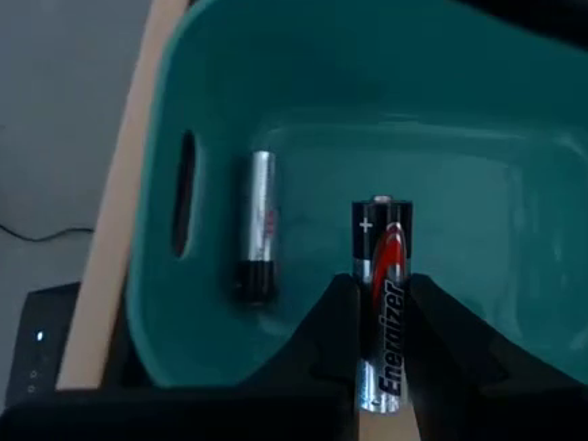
Prompt: Is it the silver battery at (257,226) or the spot at pixel (75,108) that's farther from the camera?
Response: the spot at pixel (75,108)

Prompt: The spot at pixel (549,244) and the spot at pixel (80,213): which is further from the camera?
Response: the spot at pixel (80,213)

Prompt: What's the depth to the spot at pixel (333,115) in cm?
Response: 14.1 centimeters

Prompt: In the actual world, the spot at pixel (200,240) is how far from the silver battery at (257,226) in cm?
Response: 1.7 centimeters

Prompt: What distance is there between the spot at pixel (549,244) and the spot at pixel (568,150) in cm?
Response: 3.3 centimeters

